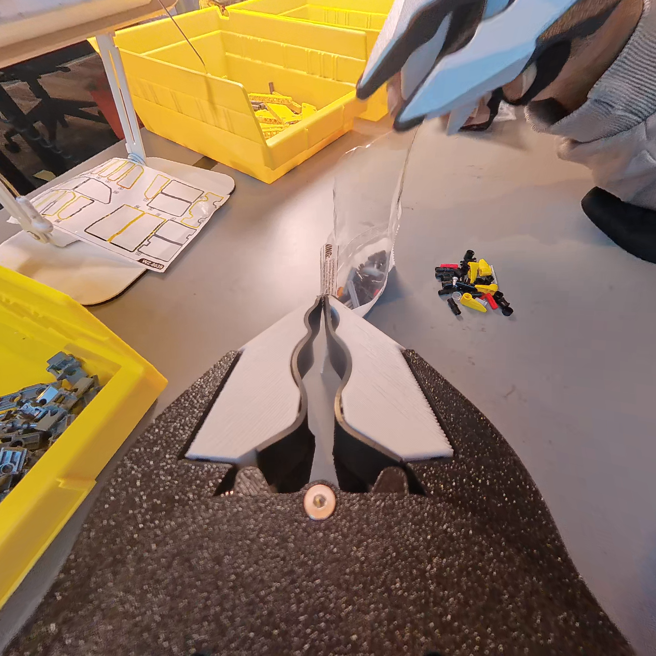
Find the depth of pixel (238,244).
(A) 29 cm
(B) 17 cm
(A) 29 cm
distance pixel (471,372) and pixel (548,496)
(A) 1 cm
(B) 4 cm
(C) 8 cm
(D) 2 cm
(C) 8 cm
Need depth of the grey table at pixel (532,408) from the camera.
(A) 19 cm
(B) 77 cm
(C) 39 cm
(D) 154 cm
(A) 19 cm
Which is nearer to us in this shot, pixel (93,421) or pixel (471,372)?
(A) pixel (471,372)
(B) pixel (93,421)
(B) pixel (93,421)
Which one is closer to the lens, pixel (548,496) or pixel (256,347), in this image?
(A) pixel (548,496)
(B) pixel (256,347)
(B) pixel (256,347)
